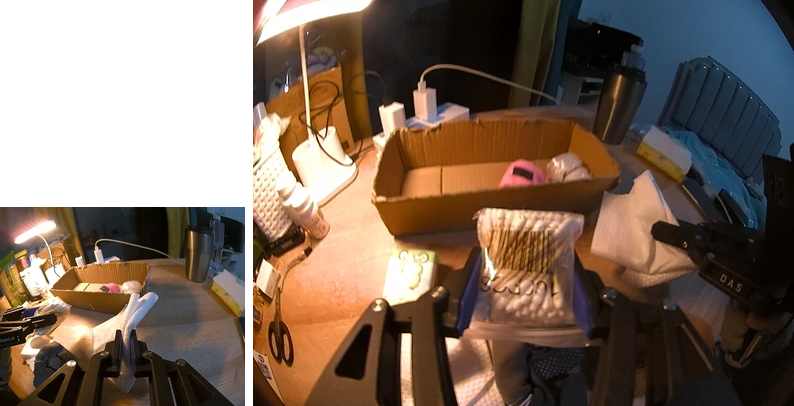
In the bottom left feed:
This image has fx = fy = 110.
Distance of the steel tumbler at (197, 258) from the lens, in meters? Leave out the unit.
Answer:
0.215
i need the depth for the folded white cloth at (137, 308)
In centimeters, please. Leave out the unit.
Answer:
12.4
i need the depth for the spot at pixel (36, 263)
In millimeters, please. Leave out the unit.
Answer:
331
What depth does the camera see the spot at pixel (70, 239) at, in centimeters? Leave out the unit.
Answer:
44.0
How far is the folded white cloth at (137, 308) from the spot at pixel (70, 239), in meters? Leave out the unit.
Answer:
0.558
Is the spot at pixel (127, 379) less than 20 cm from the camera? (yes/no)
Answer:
Yes.
